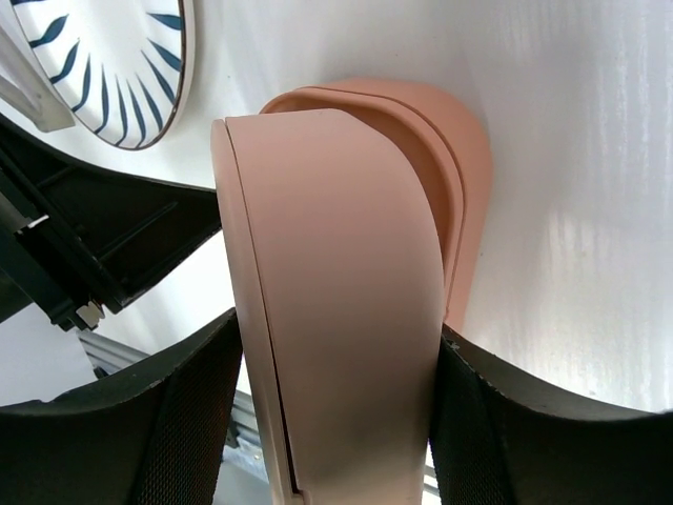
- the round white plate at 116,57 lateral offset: 15.0 cm left
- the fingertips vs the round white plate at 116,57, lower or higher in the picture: lower
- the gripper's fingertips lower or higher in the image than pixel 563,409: higher
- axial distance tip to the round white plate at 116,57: 20.9 cm
